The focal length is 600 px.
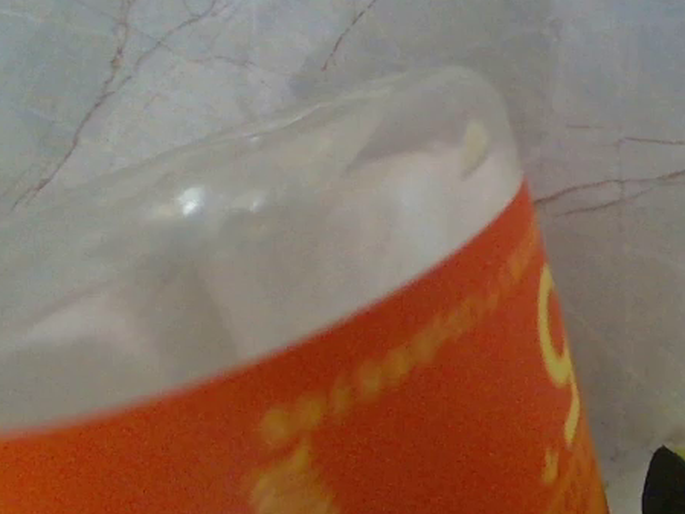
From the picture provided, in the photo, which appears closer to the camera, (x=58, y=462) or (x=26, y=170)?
(x=58, y=462)

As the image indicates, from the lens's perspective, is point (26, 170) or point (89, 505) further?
point (26, 170)

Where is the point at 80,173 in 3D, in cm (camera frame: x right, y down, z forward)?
(-4.1, -1.3, 9.7)

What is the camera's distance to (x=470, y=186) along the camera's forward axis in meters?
0.081

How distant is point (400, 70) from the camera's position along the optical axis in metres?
0.084

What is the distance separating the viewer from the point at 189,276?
81 mm

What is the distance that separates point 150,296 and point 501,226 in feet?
0.159

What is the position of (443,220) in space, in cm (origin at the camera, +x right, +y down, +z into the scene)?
(1.4, -0.5, 8.0)

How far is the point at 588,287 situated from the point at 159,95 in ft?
0.234

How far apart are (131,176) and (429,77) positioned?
0.157 ft

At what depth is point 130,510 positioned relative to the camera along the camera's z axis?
0.220ft

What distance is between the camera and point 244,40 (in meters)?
0.086

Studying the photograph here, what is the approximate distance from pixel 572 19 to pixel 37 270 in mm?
85

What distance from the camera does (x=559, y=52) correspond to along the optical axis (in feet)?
0.264

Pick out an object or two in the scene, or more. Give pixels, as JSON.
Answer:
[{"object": "orange-label bottle", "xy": [350, 485]}]

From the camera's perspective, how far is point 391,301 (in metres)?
0.073

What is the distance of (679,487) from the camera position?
0.261ft
